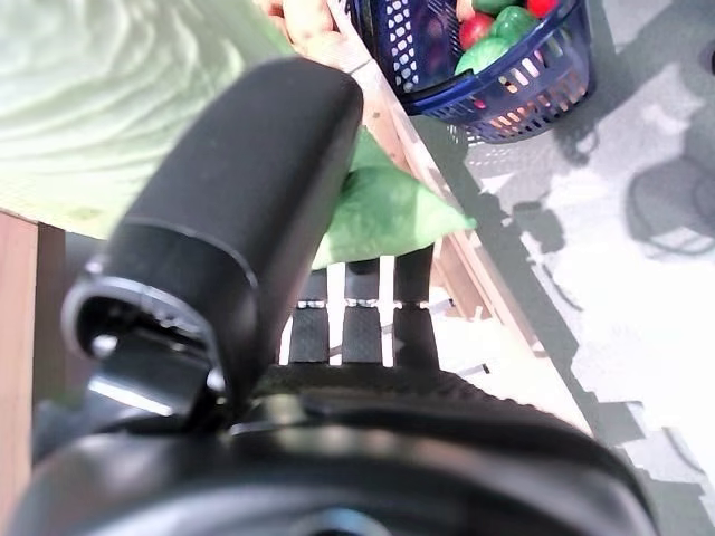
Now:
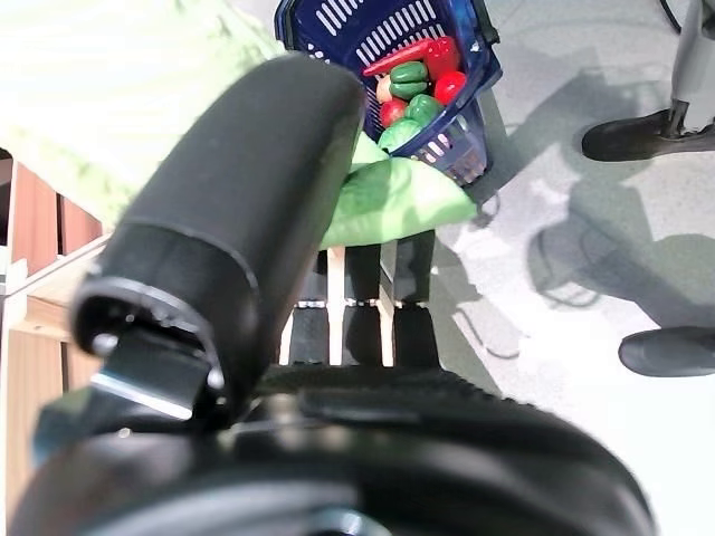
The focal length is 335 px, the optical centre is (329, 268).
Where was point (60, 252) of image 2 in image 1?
hidden
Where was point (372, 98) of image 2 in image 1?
[451, 16]
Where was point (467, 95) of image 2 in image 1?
[572, 2]
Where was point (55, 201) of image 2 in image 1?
hidden
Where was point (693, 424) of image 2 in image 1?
out of view
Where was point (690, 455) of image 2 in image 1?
out of view
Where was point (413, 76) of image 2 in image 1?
out of view
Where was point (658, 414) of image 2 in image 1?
out of view
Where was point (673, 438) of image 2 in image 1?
out of view
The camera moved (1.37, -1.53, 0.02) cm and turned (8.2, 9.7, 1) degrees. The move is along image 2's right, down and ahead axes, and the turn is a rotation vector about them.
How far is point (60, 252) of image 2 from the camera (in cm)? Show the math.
In image 1: hidden, so can't triangulate
Depth by eye ≈ 45.8 cm
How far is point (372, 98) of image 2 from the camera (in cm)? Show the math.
In image 1: (451, 16)
Lens distortion: small
With the camera's turn undone = (451, 16) rotated by (-8.2, -9.7, -1) degrees = (379, 91)
Shift in x = 379 - 372 = 7 px, too small to triangulate
Depth by eye ≈ 78.0 cm
